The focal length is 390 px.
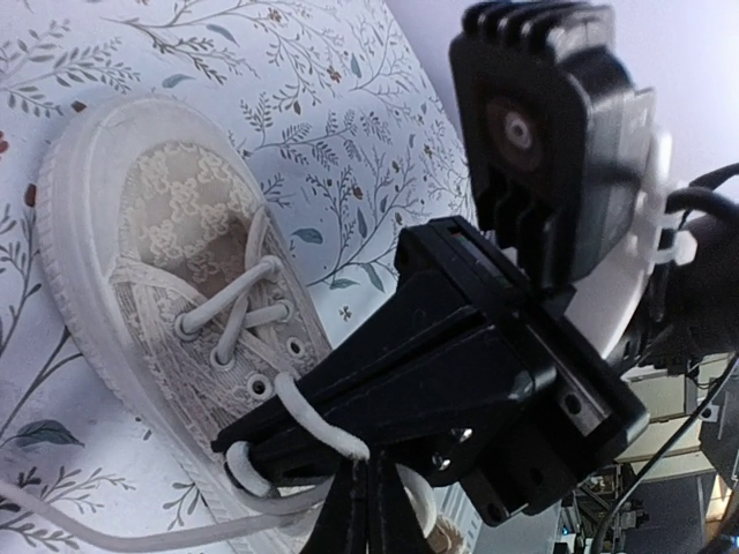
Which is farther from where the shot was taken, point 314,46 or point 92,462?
point 314,46

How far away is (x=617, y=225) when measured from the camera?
0.066 m

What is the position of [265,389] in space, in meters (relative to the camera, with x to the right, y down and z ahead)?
(-0.034, 0.039, 0.125)

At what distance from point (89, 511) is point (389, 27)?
574 millimetres

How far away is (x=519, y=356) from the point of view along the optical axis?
3.63 inches

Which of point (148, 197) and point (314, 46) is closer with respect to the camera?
point (148, 197)

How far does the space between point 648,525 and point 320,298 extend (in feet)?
12.108

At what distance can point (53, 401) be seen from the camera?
0.108 m

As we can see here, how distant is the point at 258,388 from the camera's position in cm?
12.4

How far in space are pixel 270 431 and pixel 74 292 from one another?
7.7 centimetres

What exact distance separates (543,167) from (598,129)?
14mm

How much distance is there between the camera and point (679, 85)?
0.411 m

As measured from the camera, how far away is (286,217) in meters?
0.233

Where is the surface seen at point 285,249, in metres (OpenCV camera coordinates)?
(-0.034, -0.009, 0.164)

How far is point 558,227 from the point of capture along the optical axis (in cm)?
6.3

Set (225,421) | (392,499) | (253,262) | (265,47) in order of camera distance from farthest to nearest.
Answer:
(265,47)
(253,262)
(225,421)
(392,499)

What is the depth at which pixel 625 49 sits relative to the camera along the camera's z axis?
41.9 cm
